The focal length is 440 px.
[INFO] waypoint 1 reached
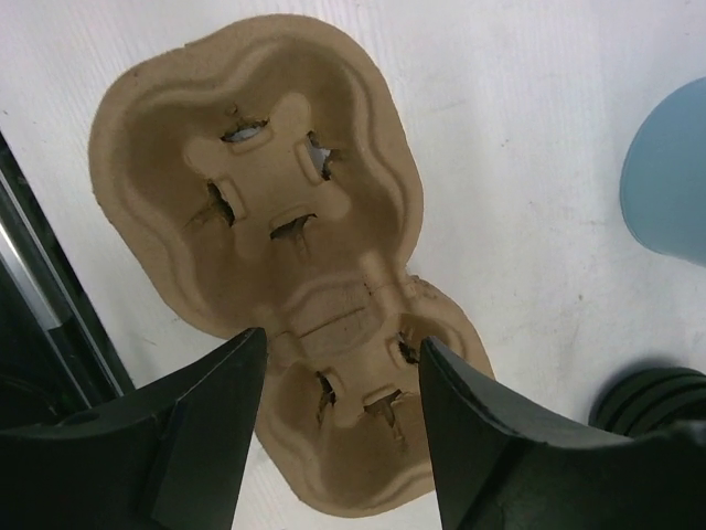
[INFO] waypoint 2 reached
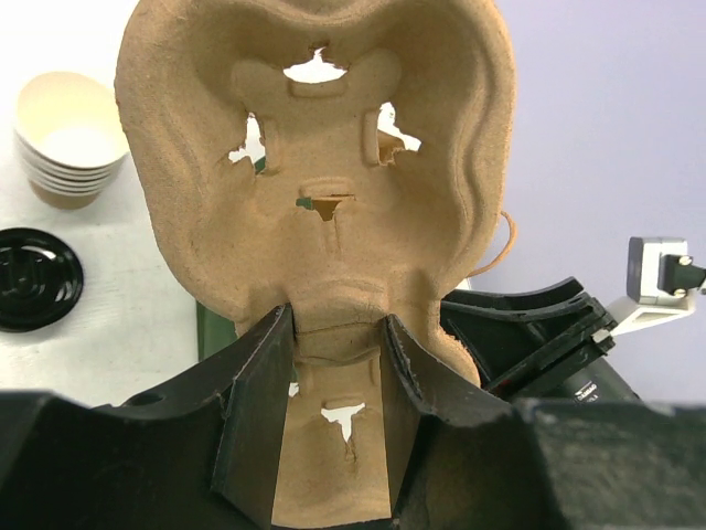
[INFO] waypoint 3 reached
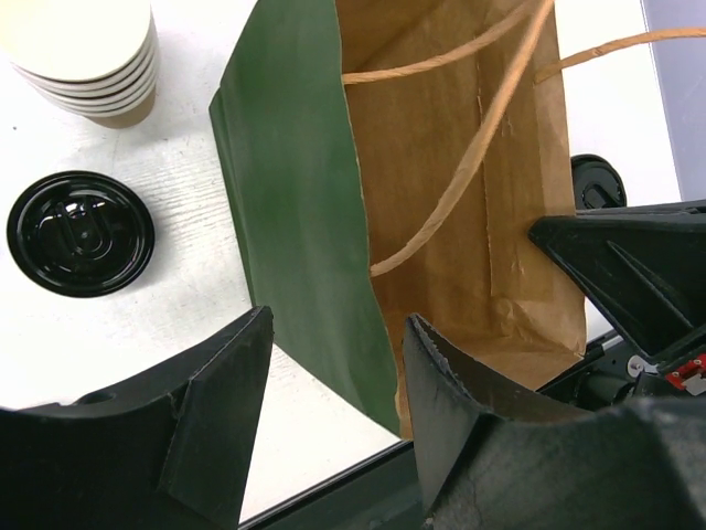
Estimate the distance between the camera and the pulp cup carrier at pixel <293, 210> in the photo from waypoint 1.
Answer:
193 mm
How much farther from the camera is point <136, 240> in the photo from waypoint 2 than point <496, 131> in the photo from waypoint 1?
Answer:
289 mm
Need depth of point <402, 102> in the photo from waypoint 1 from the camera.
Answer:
209 mm
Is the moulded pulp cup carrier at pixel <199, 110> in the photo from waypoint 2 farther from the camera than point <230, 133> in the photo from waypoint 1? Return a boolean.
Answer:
false
